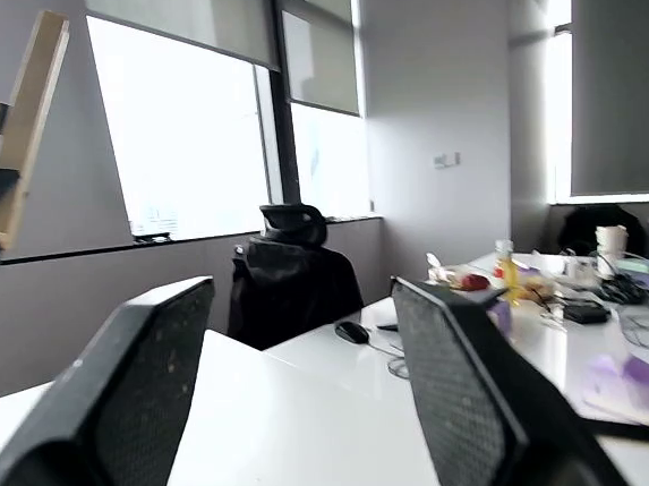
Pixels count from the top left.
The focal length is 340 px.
Can you tell how far the point at <577, 313> is from the camera? 93.3 centimeters
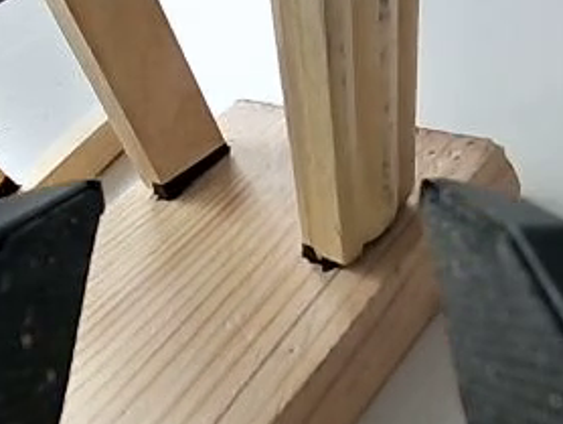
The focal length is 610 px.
Can you tell how far the point at <327, 205> is from the camera? 17.1 centimeters
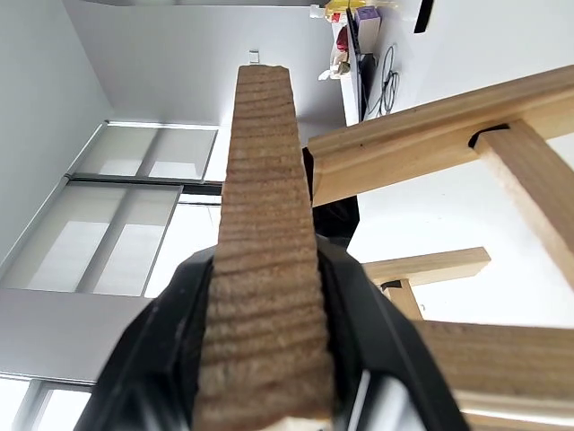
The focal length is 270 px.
Can you tell how far the point at <316, 328> is from the camera? 6.7 centimeters
